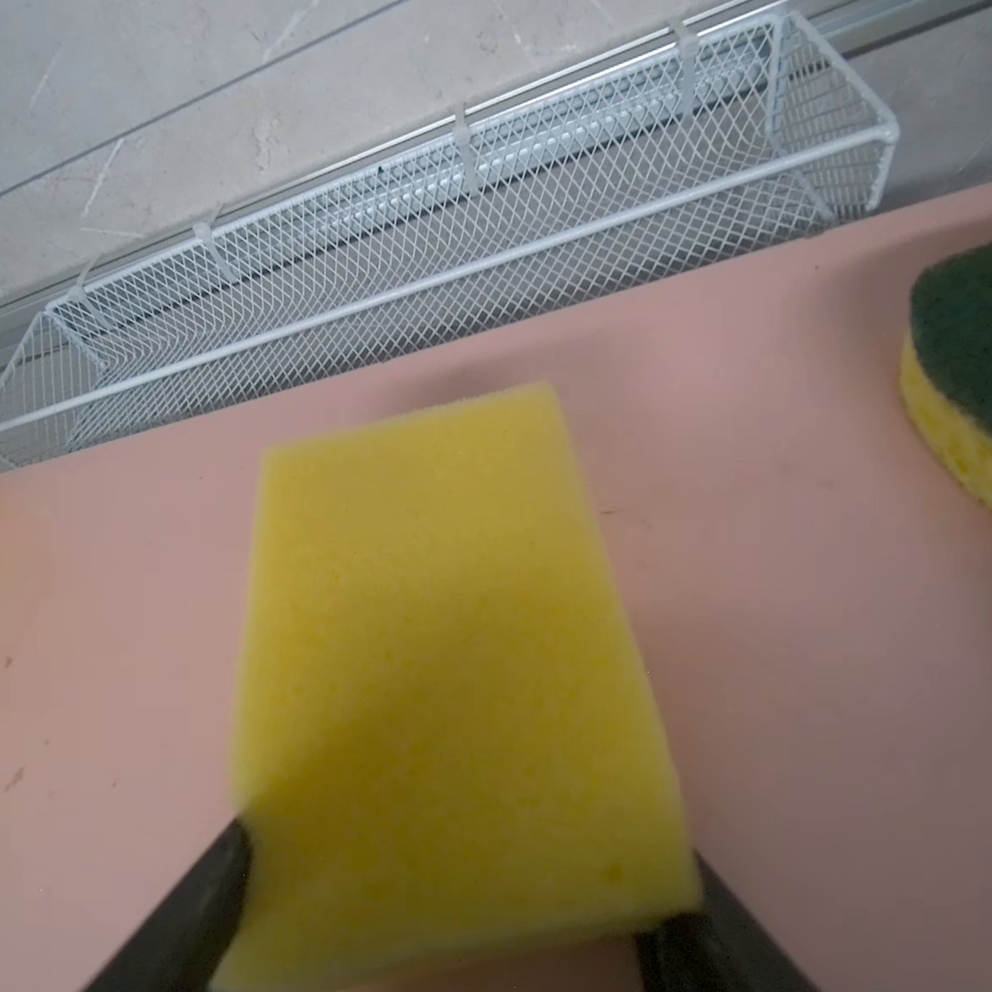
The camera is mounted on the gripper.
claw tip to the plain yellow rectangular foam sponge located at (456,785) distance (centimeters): 2
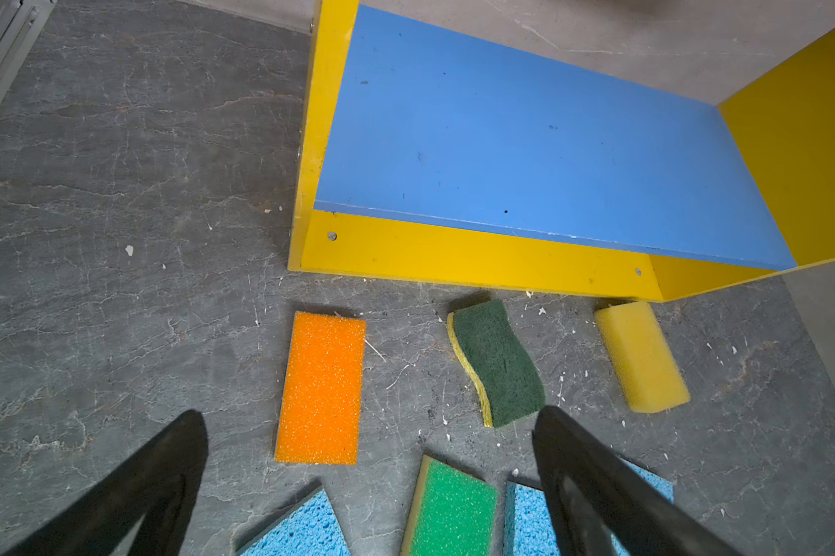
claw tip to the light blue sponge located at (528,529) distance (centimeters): 32
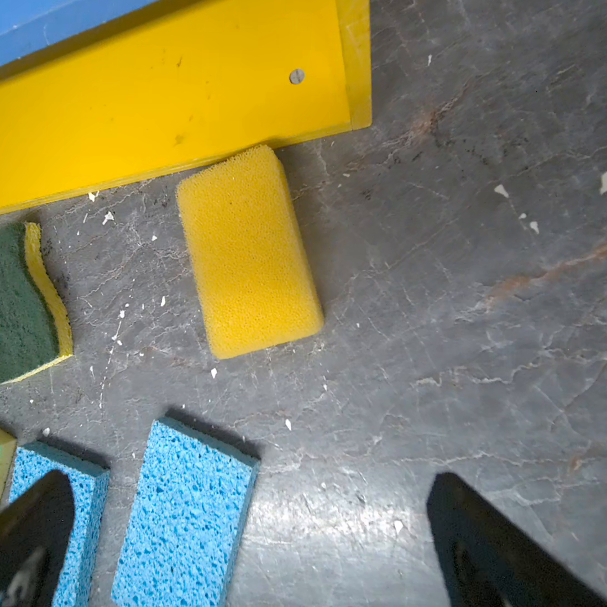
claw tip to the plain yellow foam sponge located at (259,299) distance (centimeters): 13
